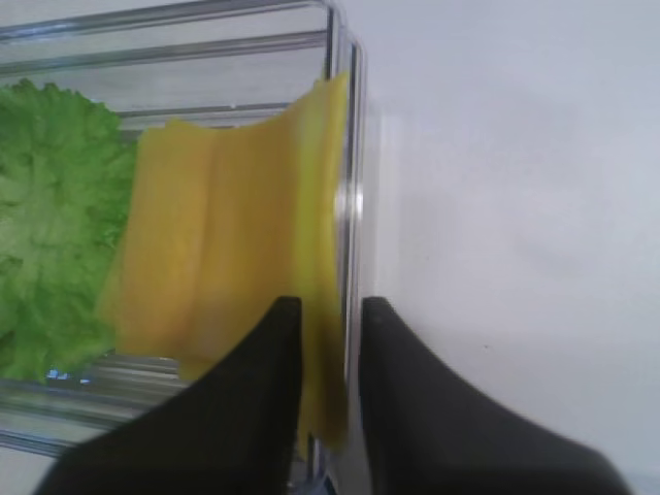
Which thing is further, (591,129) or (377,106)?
(377,106)

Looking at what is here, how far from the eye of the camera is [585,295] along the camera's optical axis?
0.172m

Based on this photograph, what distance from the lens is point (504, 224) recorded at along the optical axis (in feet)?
0.593

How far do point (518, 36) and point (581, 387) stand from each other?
0.125 m

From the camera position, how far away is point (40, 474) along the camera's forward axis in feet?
0.763

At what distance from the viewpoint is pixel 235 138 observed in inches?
6.83

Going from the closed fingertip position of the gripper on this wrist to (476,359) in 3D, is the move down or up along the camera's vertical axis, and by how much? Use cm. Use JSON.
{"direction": "down", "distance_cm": 2.0}

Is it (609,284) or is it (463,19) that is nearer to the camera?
(609,284)

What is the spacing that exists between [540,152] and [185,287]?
13.4 centimetres

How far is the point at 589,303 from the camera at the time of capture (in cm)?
17.1

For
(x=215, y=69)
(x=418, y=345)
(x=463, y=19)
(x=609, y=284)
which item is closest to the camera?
(x=418, y=345)

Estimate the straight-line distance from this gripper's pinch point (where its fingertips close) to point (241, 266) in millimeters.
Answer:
52

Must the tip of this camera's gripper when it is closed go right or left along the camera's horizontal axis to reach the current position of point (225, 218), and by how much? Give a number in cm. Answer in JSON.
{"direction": "left", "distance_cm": 3.6}

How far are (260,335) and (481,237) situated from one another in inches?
4.41

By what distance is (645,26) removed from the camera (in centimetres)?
17.2

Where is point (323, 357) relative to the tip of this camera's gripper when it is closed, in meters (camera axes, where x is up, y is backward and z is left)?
(-0.006, -0.002, 0.002)

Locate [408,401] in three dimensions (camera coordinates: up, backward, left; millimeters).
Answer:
(-24, -72, -11)

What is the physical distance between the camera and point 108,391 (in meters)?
0.194

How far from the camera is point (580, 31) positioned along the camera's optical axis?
178 mm

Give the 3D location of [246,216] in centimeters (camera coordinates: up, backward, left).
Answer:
(0.5, -16.4, 2.8)

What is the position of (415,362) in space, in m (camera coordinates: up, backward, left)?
(-0.022, -0.086, -0.014)

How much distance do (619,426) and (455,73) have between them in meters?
0.134

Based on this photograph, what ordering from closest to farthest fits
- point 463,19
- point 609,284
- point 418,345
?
point 418,345 < point 609,284 < point 463,19

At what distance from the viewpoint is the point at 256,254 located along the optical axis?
6.26 inches

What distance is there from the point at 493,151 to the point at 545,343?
2.76 inches

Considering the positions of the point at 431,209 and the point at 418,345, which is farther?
the point at 431,209

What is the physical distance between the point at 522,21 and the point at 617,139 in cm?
5.4
